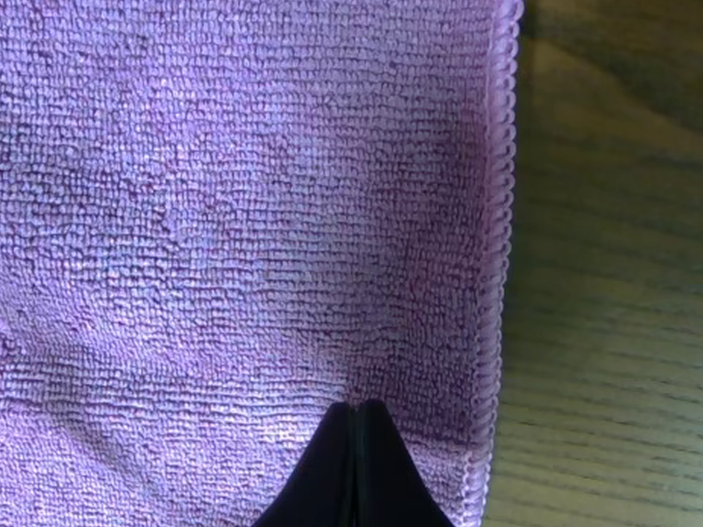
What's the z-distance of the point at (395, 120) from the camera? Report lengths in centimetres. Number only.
9.1
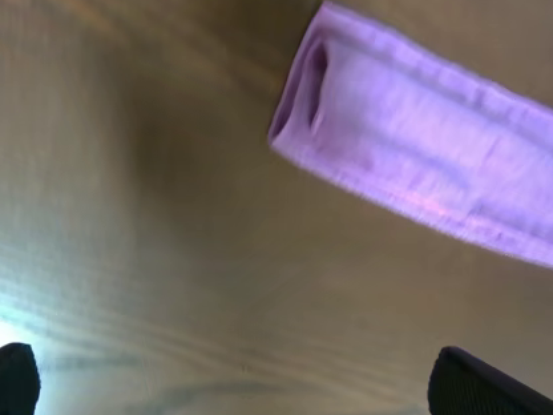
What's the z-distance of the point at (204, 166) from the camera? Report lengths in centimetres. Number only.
27.1
